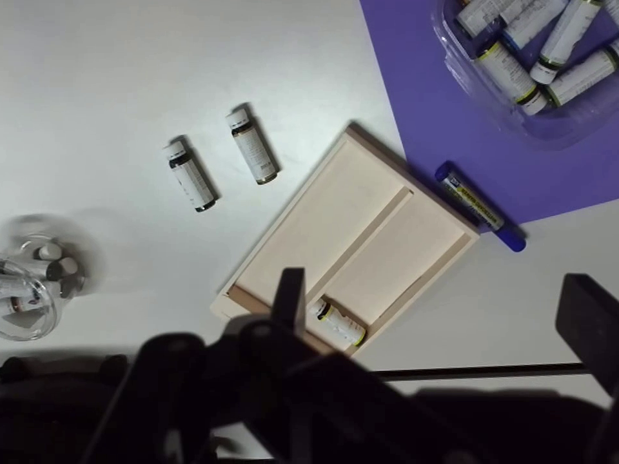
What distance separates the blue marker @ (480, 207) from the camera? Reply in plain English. Approximately 48.0 cm.
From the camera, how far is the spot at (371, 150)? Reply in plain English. The spot at (371, 150) sits about 47.4 cm away.
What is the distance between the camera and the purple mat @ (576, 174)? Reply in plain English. The purple mat @ (576, 174) sits about 46.7 cm away.
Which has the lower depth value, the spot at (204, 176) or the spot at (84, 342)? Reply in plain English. That's the spot at (204, 176).
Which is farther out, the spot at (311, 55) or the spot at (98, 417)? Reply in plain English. The spot at (98, 417) is the more distant one.
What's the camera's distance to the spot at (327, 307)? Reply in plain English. The spot at (327, 307) sits about 58.2 cm away.
